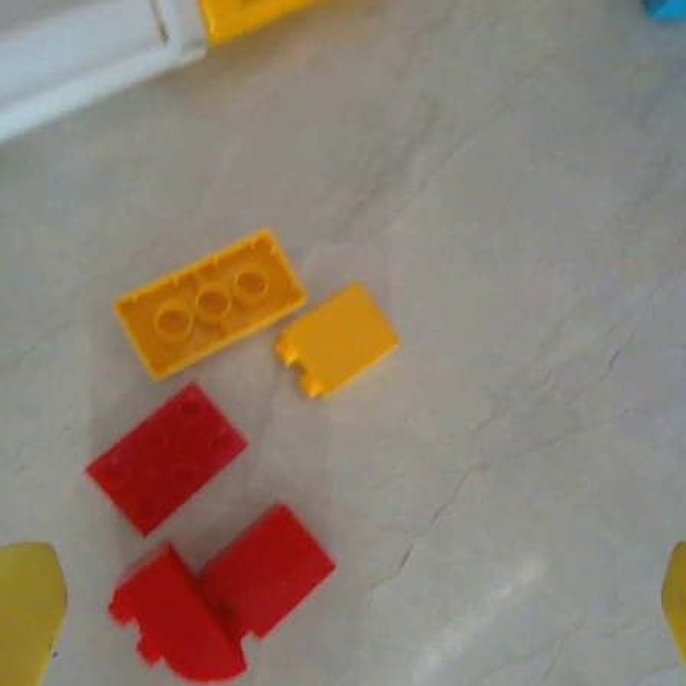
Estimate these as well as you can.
Versus the blue brick seen at (668, 3), is the red lego seen at (164, 460) further right or further left in the image?
Answer:
left
To put the blue brick seen at (668, 3) at the red lego seen at (164, 460), which way in the frame must it move? Answer with up or down.
Answer:
down
Does the red lego seen at (164, 460) lie closer to the camera than the blue brick seen at (668, 3), or farther from it?
Answer:
closer
Is the red lego seen at (164, 460) thinner than 0.5 inches in width?
Answer:
no
